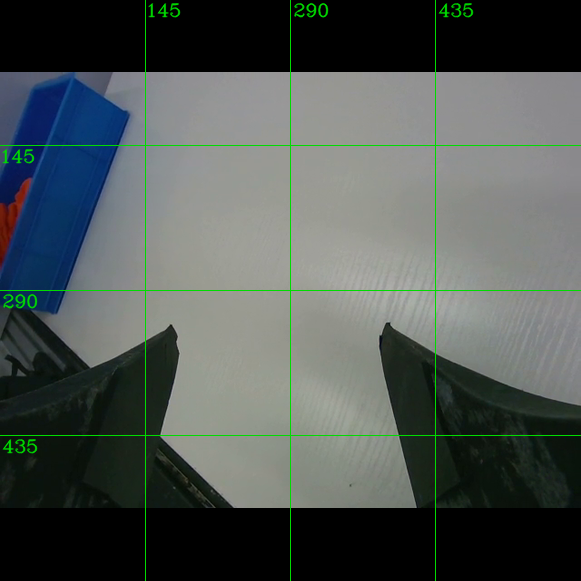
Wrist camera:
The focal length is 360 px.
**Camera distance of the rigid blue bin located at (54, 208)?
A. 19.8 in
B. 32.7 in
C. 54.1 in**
A. 19.8 in

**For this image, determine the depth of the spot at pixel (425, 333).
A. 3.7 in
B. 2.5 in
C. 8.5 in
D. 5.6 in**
C. 8.5 in

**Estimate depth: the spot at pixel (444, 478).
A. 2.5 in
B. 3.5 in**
B. 3.5 in

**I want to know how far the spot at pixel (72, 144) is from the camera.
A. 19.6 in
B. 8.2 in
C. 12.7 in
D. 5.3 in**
A. 19.6 in

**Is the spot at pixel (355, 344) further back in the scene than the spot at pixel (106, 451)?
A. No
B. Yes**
B. Yes

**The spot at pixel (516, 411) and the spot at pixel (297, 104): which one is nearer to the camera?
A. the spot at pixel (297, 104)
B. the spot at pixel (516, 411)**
B. the spot at pixel (516, 411)

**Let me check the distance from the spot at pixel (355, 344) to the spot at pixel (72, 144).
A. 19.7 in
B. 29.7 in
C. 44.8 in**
A. 19.7 in

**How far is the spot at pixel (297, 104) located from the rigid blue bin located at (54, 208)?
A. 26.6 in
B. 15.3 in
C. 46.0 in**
B. 15.3 in

